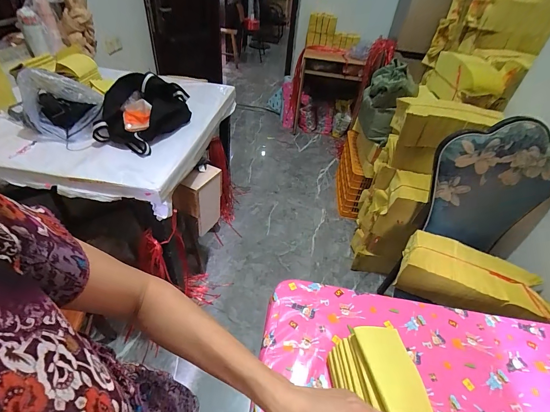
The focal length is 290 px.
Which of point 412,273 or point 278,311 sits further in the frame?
point 412,273

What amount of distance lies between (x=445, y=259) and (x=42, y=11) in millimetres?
2294

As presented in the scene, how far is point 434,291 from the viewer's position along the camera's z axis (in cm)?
107.9

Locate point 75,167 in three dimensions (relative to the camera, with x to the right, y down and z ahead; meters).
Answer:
(-0.691, -0.132, 0.990)

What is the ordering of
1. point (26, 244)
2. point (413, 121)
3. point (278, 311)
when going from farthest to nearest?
point (413, 121) → point (278, 311) → point (26, 244)

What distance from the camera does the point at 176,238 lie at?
1241mm

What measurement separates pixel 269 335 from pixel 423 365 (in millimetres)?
353

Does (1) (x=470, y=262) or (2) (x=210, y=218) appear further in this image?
(2) (x=210, y=218)

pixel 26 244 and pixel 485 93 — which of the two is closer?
pixel 26 244

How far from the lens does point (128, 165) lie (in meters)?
0.995

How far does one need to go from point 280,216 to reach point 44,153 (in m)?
1.340

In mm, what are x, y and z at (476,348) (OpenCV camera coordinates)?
(482, 341, 685)

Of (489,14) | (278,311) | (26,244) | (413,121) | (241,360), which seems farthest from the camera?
(489,14)

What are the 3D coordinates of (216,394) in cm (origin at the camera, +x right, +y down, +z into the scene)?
(-23.7, 77.0, 116.7)

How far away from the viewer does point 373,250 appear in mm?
1580

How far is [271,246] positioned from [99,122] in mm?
1124

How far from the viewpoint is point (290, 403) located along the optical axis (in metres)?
0.280

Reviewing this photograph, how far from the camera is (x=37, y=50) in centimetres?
149.2

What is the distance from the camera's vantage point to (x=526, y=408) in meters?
0.603

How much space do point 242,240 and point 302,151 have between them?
1.235m

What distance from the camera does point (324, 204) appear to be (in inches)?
83.96

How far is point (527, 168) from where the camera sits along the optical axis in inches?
39.44

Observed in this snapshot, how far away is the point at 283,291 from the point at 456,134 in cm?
84.5
